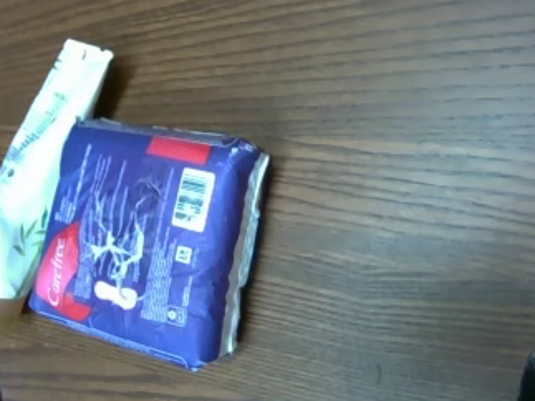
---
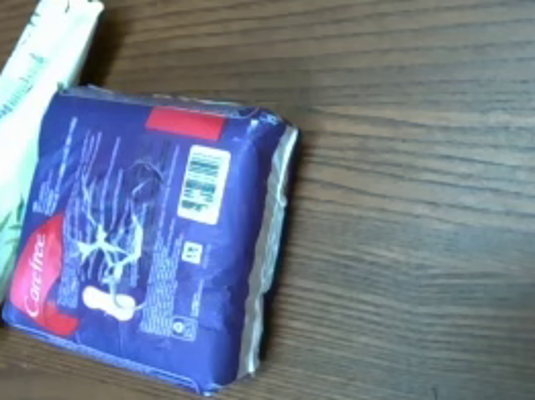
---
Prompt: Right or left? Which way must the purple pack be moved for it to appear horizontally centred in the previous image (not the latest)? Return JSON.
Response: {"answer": "right"}

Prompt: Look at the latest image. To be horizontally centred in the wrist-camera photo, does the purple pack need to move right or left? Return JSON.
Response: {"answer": "right"}

